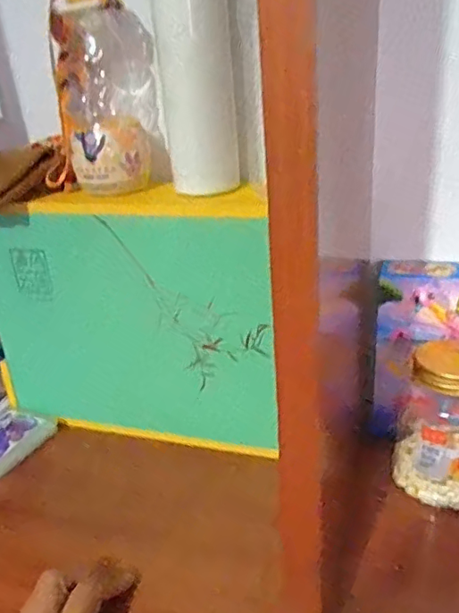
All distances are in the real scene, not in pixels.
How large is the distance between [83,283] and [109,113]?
15.8cm

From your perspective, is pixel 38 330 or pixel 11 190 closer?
pixel 11 190

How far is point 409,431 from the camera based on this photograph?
1.607 ft

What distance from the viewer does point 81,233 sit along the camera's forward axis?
0.494 meters

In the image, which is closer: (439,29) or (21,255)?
(439,29)

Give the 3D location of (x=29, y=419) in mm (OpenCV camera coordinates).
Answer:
(-214, 121, 588)

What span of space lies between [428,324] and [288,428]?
0.257m

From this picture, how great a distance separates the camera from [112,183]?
0.486m

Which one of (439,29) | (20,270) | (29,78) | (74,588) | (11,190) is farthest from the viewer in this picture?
(29,78)

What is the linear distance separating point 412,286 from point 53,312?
1.145ft

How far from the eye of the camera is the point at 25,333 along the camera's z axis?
58.1 cm

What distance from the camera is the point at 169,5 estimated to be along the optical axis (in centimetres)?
43.2

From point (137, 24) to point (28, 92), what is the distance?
17.2 centimetres

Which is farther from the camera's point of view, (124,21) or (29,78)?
(29,78)

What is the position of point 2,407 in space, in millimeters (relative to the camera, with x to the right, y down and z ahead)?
(-253, 112, 612)

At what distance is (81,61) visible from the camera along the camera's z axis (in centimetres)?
47.8

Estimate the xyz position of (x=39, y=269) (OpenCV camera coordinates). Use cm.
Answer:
(-18.2, -3.5, 53.0)

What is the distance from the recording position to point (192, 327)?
1.647ft

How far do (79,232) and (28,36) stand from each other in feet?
0.781

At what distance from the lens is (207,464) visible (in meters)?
0.688

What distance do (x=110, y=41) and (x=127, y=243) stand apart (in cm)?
17.3

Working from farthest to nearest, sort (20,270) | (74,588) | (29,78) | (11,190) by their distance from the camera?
(29,78) > (20,270) > (11,190) > (74,588)

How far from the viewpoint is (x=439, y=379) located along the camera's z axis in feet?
1.438
